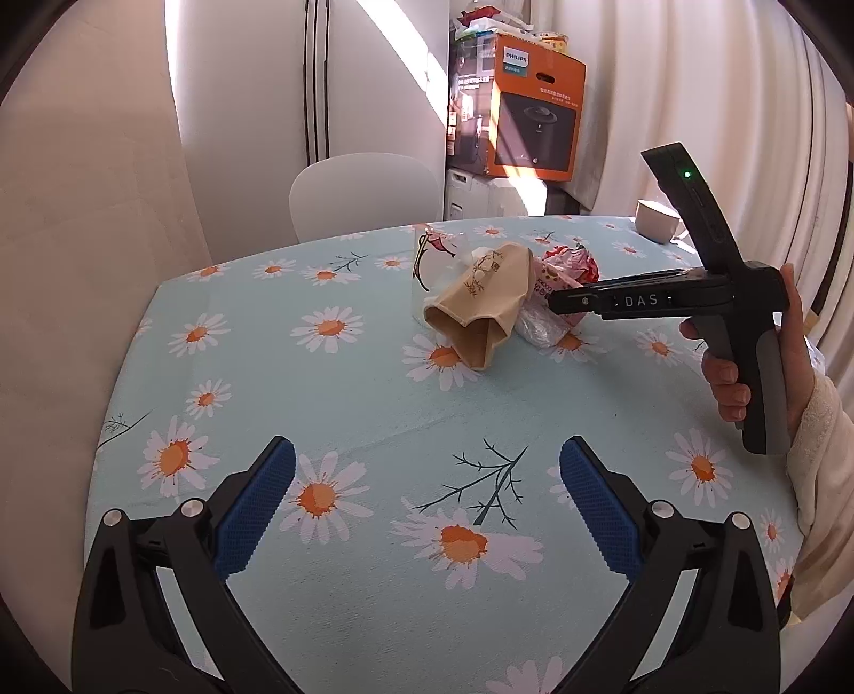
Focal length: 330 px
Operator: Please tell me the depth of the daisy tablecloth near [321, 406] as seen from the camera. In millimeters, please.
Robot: 200 mm.
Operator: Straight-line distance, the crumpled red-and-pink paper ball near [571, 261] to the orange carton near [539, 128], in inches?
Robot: About 38.2 in apart.
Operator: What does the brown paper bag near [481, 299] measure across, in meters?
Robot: The brown paper bag near [481, 299]: about 0.048 m.
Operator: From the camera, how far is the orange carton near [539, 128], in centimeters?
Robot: It's roughly 92.8 cm from the lens.
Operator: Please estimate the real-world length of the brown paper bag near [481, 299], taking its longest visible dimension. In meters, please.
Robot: 0.078 m or so.
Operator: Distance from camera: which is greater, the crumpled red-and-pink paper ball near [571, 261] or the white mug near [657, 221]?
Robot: The white mug sits farther back.
